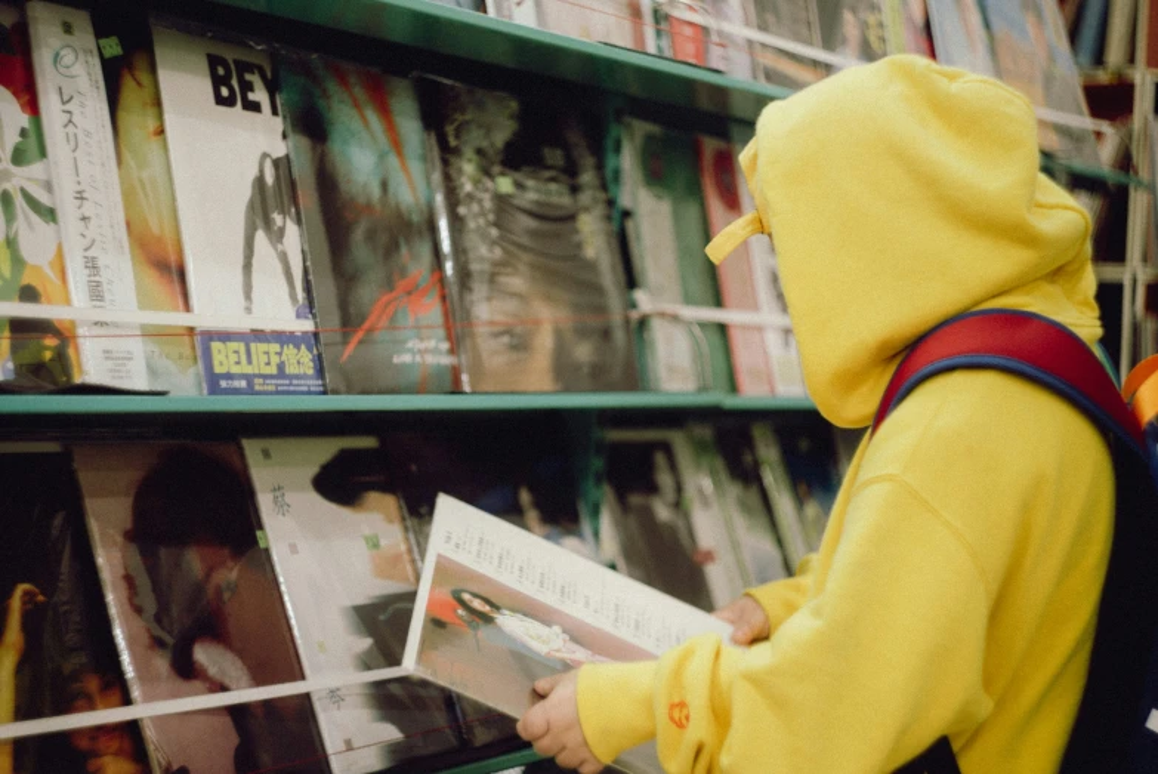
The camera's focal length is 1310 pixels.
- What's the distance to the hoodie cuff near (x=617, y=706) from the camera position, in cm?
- 103.8 centimeters.
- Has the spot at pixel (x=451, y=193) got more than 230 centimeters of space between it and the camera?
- no
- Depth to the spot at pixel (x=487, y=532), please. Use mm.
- Depth: 1119 millimeters.
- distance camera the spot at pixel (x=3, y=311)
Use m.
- About 1.054 meters.
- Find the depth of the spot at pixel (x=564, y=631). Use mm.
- Roughly 1107 millimeters from the viewpoint.
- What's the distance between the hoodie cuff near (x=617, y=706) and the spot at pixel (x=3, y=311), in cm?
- Just about 58.4 centimeters.
